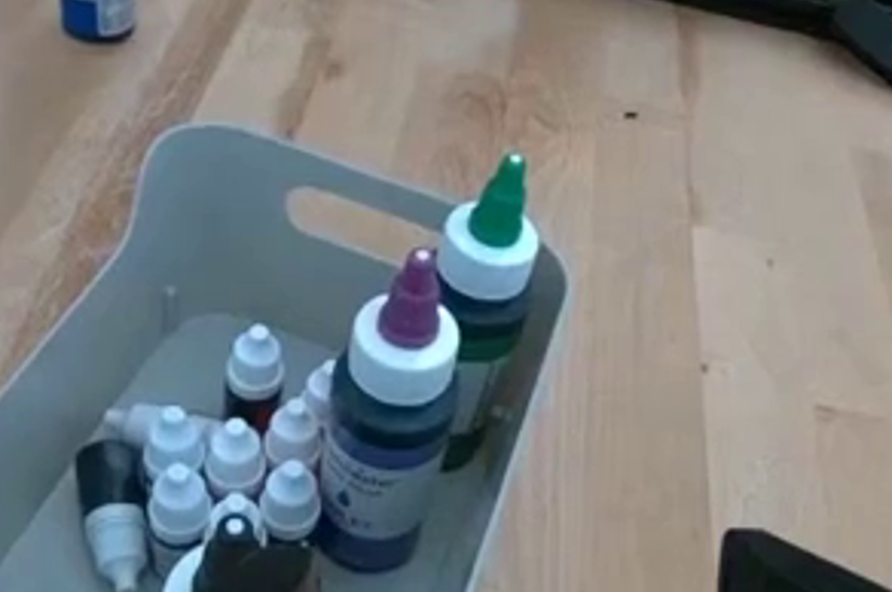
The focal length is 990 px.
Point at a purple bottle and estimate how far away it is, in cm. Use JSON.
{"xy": [395, 389], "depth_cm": 25.1}
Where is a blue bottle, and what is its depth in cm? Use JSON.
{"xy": [96, 1], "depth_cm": 44.5}
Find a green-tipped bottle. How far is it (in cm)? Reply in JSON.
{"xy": [490, 245], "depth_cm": 27.0}
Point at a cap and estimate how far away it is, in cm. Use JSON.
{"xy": [258, 349], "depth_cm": 30.7}
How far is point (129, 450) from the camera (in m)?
0.30
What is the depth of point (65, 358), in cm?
29.1
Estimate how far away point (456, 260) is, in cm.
27.0
